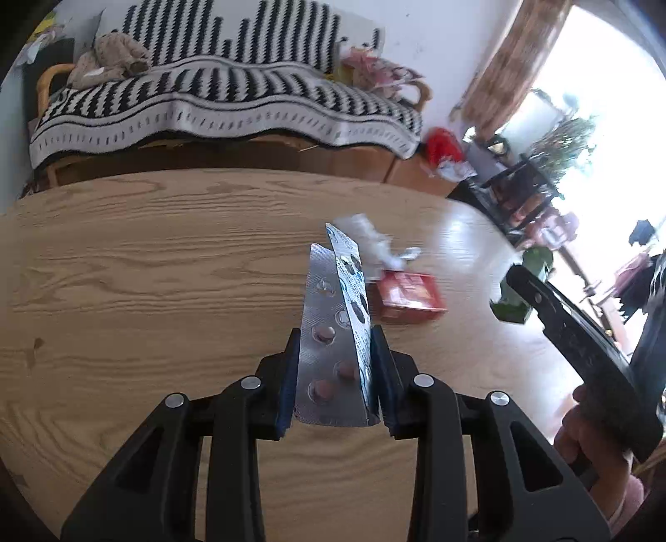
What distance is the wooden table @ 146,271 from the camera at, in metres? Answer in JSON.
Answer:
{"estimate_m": 0.215}
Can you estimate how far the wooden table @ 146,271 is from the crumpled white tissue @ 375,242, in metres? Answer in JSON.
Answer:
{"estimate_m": 0.257}
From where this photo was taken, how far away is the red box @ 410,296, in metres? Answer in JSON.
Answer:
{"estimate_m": 0.278}
